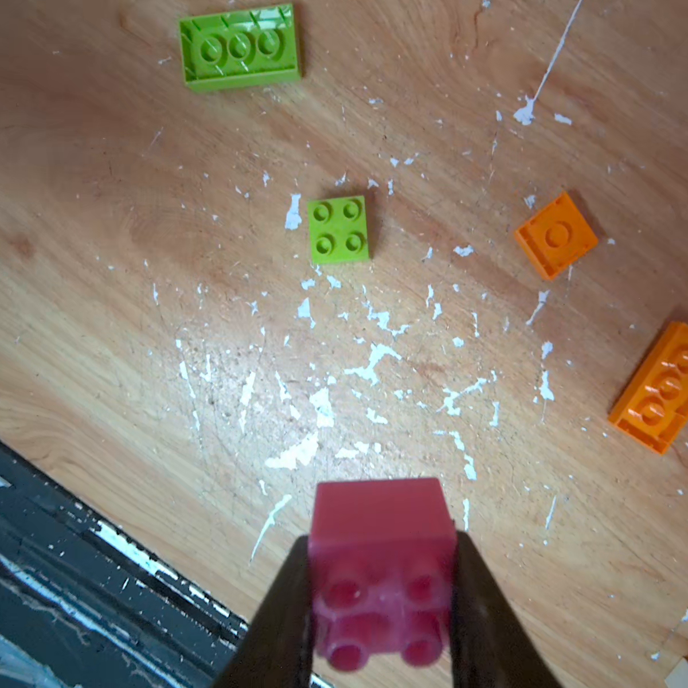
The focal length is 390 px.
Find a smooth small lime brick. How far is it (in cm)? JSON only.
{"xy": [335, 216], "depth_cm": 20.8}
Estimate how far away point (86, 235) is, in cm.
24.0
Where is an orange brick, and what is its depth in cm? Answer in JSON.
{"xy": [683, 366], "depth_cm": 21.6}
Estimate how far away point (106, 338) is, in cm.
24.6
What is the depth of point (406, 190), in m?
0.22
